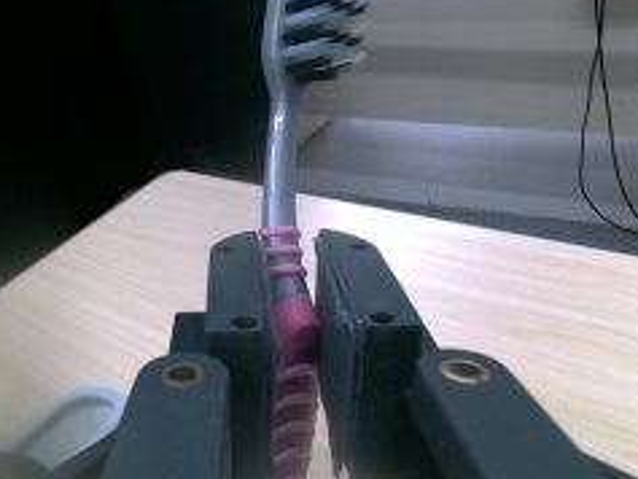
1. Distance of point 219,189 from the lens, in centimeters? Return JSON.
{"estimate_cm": 64.5}
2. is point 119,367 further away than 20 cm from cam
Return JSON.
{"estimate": true}
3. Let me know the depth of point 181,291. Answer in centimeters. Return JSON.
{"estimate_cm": 50.2}
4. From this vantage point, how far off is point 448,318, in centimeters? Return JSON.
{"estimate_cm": 43.6}
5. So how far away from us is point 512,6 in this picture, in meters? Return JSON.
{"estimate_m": 1.379}
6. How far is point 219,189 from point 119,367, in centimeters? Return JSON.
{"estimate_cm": 26.3}
